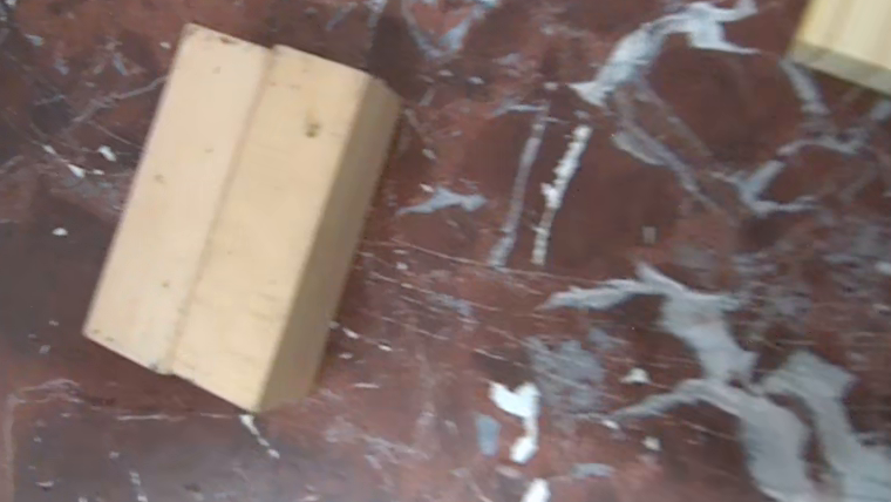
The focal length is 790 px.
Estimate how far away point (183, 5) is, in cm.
22.8
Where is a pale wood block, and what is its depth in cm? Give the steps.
Location: (216, 75)
Opposite edges: (123, 354), (227, 37)
Size in pixels = √((227 − 123)² + (354 − 37)²) = 334 px
Actual size ≈ 7.4 cm
Depth = focal length × actual size ÷ size in pixels = 790 × 7.4 ÷ 334 = 17.5 cm
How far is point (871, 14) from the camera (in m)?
0.160
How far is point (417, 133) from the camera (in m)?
0.203
